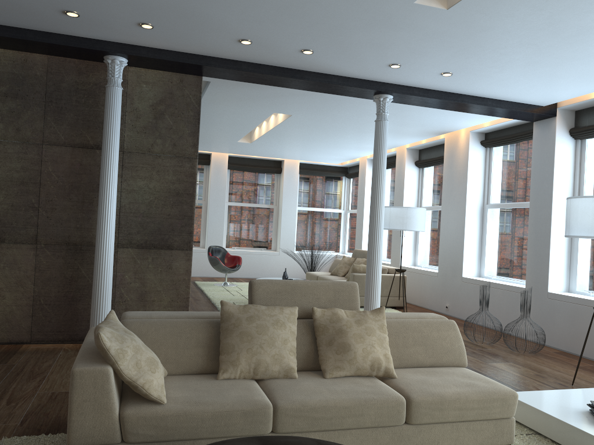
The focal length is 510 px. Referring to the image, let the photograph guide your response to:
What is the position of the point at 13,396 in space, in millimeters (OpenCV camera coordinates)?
(-2013, 1235, 3646)

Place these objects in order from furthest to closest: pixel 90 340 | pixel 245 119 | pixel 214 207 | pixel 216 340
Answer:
pixel 214 207 > pixel 245 119 > pixel 216 340 > pixel 90 340

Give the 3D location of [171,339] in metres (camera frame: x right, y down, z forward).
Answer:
(-0.76, 0.71, 3.12)

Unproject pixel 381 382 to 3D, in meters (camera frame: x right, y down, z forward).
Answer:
(0.52, 0.98, 3.16)

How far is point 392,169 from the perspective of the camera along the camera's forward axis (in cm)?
1146

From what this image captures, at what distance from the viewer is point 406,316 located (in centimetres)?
382

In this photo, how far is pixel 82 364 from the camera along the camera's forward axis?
2.49 meters

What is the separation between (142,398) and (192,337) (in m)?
0.58

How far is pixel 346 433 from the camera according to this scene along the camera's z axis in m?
2.83

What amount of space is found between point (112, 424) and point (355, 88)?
14.4ft

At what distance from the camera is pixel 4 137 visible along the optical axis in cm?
506

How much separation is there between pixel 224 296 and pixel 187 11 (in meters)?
5.80

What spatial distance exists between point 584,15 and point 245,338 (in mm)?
3385

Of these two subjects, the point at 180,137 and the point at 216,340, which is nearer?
the point at 216,340

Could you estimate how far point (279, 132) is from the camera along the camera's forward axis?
925cm

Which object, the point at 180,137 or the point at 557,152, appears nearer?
the point at 180,137

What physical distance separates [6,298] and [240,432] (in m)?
3.55

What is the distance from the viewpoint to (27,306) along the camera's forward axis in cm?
512

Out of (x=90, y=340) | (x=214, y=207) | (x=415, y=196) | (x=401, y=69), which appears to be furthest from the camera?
(x=214, y=207)

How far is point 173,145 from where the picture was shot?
5.53 metres

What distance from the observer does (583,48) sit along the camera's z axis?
4.45m

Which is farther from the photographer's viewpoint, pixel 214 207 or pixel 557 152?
pixel 214 207

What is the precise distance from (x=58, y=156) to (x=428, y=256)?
6.83 m
